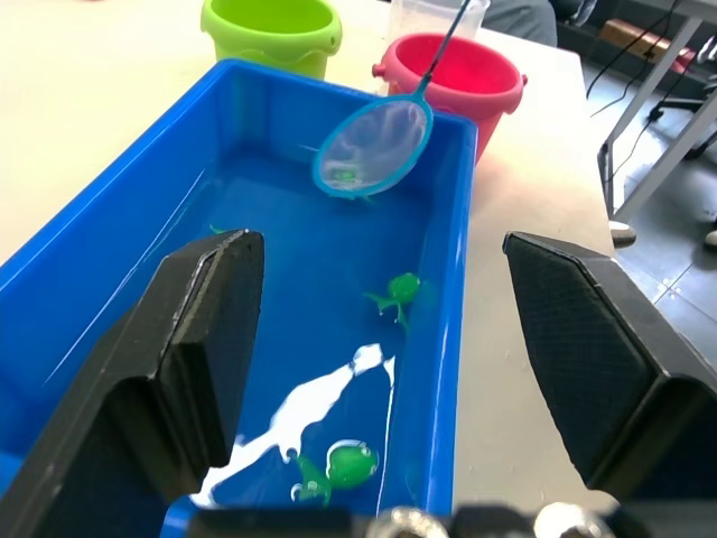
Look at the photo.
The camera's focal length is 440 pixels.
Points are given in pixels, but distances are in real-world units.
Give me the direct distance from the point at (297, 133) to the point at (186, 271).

Around 0.273 metres.

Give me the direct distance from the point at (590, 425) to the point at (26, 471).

Around 0.077 metres.

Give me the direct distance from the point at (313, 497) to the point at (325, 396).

Around 0.046 metres.

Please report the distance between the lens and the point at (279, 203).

0.311 metres.

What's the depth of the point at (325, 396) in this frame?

The camera is 0.212 metres from the point at (325, 396).

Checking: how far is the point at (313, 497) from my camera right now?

0.179 metres or so.

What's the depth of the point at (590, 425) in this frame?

It's roughly 0.068 metres from the lens.

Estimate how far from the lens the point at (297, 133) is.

It's about 0.322 metres away.

